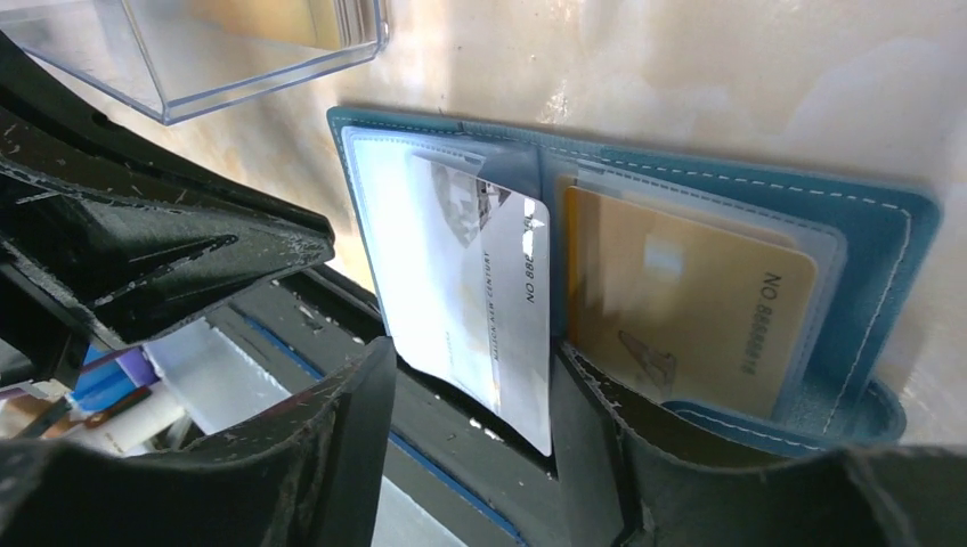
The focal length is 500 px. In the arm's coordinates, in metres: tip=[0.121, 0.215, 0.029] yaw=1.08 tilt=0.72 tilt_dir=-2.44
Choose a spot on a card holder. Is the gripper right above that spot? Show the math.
Card holder: pixel (844, 409)
Where the gripper would land: (488, 330)
Gap right in the picture ≈ 0.088 m
Gap up in the picture ≈ 0.021 m, ignoring height (the point only appears below the landing spot because of the viewpoint)
Picture right, in the arm's axes = (cos(yaw), sin(yaw)) = (cos(1.08), sin(1.08)) = (0.471, 0.882)
Picture up, in the arm's axes = (-sin(yaw), cos(yaw)) = (-0.882, 0.471)
Move = gap right · picture right + gap up · picture up = 0.088 · (0.471, 0.882) + 0.021 · (-0.882, 0.471) = (0.023, 0.088) m
Goal = tip + move = (0.121, 0.215) + (0.023, 0.088) = (0.144, 0.303) m
Distance to move = √(0.023² + 0.088²) = 0.091 m
Lined up (within 0.02 m)? 0.091 ≥ 0.02, so no
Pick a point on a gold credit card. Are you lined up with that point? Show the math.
Gold credit card: pixel (690, 293)
Where the gripper would land: (488, 330)
Gap right in the picture ≈ 0.051 m
Gap up in the picture ≈ 0.035 m
Picture right, in the arm's axes = (cos(yaw), sin(yaw)) = (cos(1.08), sin(1.08)) = (0.471, 0.882)
Picture up, in the arm's axes = (-sin(yaw), cos(yaw)) = (-0.882, 0.471)
Move = gap right · picture right + gap up · picture up = 0.051 · (0.471, 0.882) + 0.035 · (-0.882, 0.471) = (-0.007, 0.061) m
Goal = tip + move = (0.121, 0.215) + (-0.007, 0.061) = (0.114, 0.276) m
Distance to move = √((-0.007)² + 0.061²) = 0.061 m
Lined up (within 0.02 m)? 0.061 ≥ 0.02, so no
